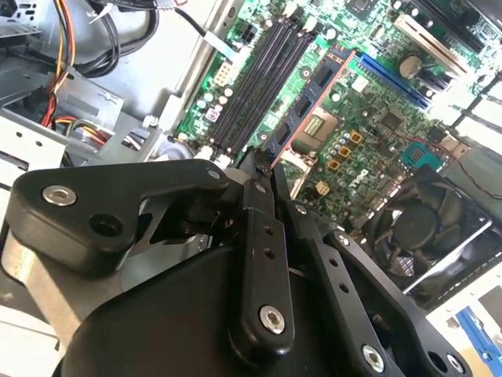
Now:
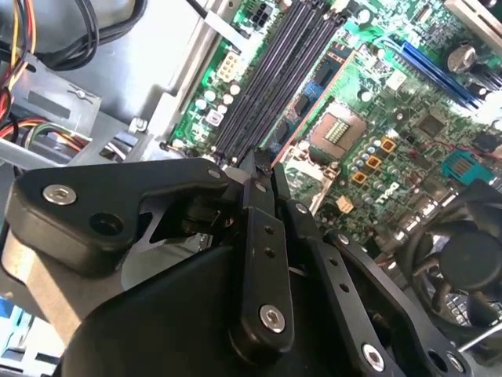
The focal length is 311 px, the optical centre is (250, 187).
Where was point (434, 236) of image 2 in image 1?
[393, 212]
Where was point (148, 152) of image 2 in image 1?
[158, 144]
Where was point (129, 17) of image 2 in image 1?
[143, 35]
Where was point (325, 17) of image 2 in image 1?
[299, 35]
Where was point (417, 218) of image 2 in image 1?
[385, 200]
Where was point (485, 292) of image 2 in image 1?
[424, 251]
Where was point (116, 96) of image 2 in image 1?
[132, 98]
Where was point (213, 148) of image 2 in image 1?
[212, 140]
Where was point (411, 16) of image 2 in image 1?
[368, 34]
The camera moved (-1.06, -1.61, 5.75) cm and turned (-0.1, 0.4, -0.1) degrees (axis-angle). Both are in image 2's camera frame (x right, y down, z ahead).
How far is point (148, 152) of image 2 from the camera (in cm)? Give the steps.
Match in image 1: (158, 144)
Lens distortion: small
Corrected for the turn = (158, 144) rotated by (0.1, -0.4, 0.1) degrees = (156, 143)
Disparity in y = 143 - 152 = -9 px, too small to triangulate
Depth ≈ 27.6 cm
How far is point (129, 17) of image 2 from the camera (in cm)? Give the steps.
Match in image 1: (143, 35)
Lens distortion: small
Corrected for the turn = (143, 35) rotated by (0.1, -0.4, 0.1) degrees = (141, 34)
Disparity in y = 34 - 17 = 17 px
Pixels from centre = 34 - 187 = -153 px
Depth = (focal length × move down - pixels from centre × move ahead) / disparity = (311 × (-1.61) - (-153) × 5.75) / 17 = (-500.71 - (-879.75)) / 17 = 379.04 / 17 = 22.3 cm
